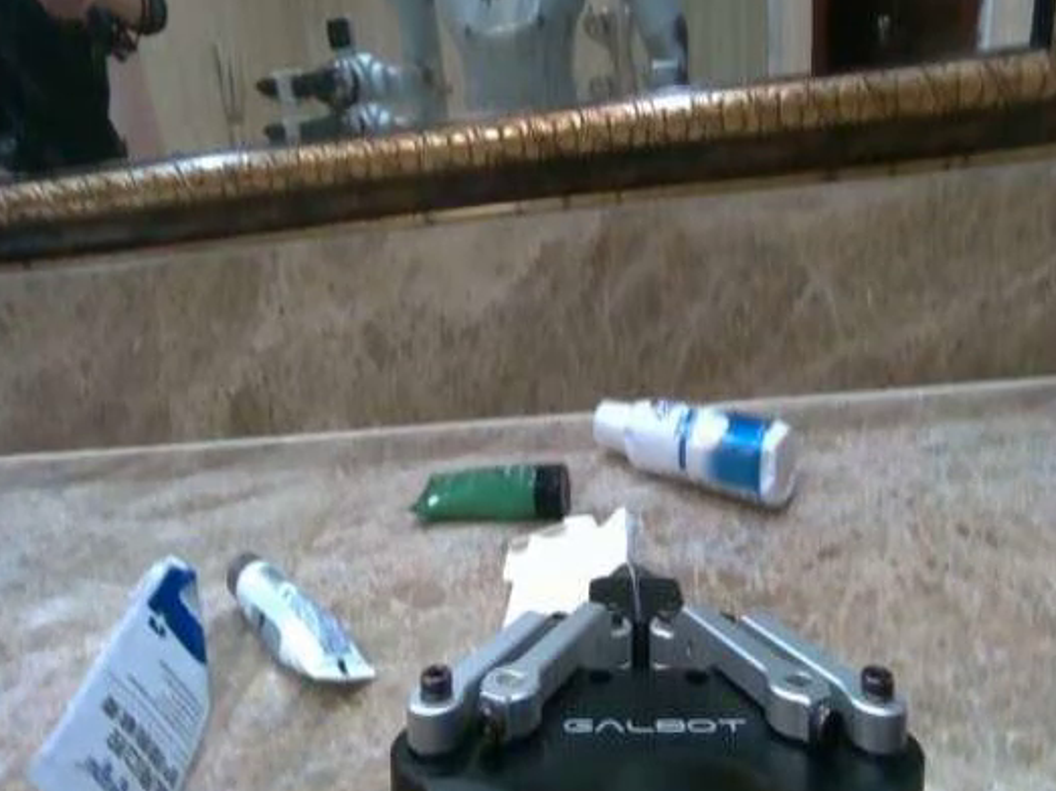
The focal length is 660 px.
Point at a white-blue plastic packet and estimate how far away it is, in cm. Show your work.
Pixel: (132, 700)
Opposite edges: (85, 678), (200, 736)
Apparent size = √((200 − 85)² + (736 − 678)²) = 129 px
Physical size ≈ 5.3 cm
Distance from the camera = focal length × physical size / apparent size = 660 × 5.3 / 129 = 27.1 cm
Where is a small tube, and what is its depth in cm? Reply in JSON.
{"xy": [294, 618], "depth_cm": 32.7}
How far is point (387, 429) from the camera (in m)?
0.543
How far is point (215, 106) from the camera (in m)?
2.170
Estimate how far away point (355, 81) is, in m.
1.142
